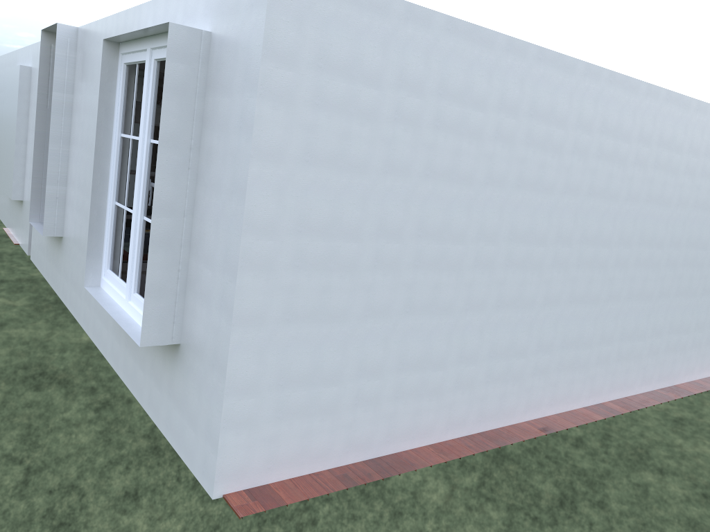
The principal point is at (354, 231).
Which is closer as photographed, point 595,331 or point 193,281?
point 193,281

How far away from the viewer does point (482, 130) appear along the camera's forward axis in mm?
4275

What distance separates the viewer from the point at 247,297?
343 centimetres

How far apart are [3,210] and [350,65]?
978cm

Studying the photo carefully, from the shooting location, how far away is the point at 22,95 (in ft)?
29.6

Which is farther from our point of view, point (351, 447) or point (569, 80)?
point (569, 80)

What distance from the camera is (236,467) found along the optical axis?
141 inches

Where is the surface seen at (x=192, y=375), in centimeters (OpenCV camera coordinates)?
(-101, 90, 383)

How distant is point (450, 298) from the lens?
173 inches

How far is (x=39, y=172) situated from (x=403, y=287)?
218 inches

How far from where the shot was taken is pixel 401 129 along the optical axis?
3852mm

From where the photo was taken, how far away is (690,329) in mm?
6733

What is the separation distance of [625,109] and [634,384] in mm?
2811

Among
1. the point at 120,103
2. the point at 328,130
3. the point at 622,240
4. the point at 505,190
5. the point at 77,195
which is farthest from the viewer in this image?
the point at 77,195

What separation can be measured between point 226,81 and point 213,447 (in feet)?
6.94

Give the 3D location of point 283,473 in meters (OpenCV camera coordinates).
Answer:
(-0.44, 1.50, 3.80)

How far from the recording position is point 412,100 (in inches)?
152

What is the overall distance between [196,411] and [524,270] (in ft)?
8.75

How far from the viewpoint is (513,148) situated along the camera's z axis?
14.8ft

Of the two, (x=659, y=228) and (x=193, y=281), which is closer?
(x=193, y=281)

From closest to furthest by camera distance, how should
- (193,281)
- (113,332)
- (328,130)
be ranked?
(328,130) < (193,281) < (113,332)

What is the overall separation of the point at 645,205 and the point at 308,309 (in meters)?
3.67

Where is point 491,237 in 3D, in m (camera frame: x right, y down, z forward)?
(1.01, 0.05, 4.54)
